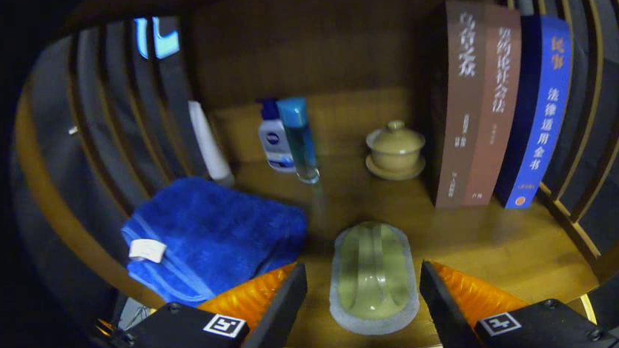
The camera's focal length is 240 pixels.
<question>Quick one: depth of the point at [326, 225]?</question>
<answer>Approximately 28.9 centimeters</answer>
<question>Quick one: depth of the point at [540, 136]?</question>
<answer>Approximately 16.0 centimeters</answer>
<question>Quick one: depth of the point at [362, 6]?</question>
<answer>Approximately 26.5 centimeters</answer>
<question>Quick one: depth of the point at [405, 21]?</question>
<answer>Approximately 26.6 centimeters</answer>
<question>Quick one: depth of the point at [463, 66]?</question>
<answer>Approximately 16.1 centimeters</answer>
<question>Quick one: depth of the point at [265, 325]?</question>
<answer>Approximately 7.9 centimeters</answer>
